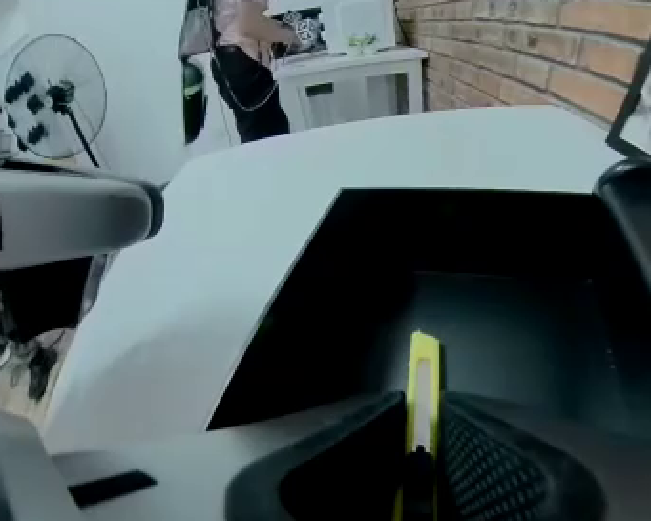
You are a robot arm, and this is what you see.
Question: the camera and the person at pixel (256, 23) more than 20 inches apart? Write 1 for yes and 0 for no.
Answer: 1

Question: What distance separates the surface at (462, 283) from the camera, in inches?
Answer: Approximately 6 inches.

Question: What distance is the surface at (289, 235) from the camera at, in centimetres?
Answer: Looks like 23 centimetres.

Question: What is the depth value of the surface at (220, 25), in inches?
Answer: 41 inches.

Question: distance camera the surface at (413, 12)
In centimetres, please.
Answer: Its depth is about 100 centimetres.

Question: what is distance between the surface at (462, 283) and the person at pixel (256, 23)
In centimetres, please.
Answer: Roughly 141 centimetres in a straight line.

